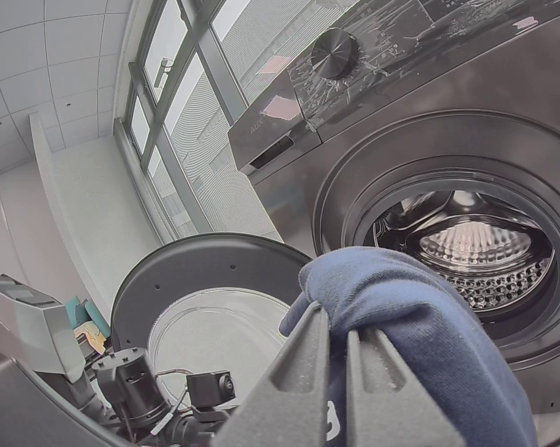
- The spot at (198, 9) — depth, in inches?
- I'd say 51.1in.
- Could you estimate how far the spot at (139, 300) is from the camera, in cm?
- Its depth is about 36.8cm.
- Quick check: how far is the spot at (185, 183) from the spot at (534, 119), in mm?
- The distance is about 2845mm.
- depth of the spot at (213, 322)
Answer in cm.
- Its depth is about 36.8cm.
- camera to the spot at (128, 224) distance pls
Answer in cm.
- The depth is 341.2cm.
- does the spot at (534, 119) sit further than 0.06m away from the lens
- Yes
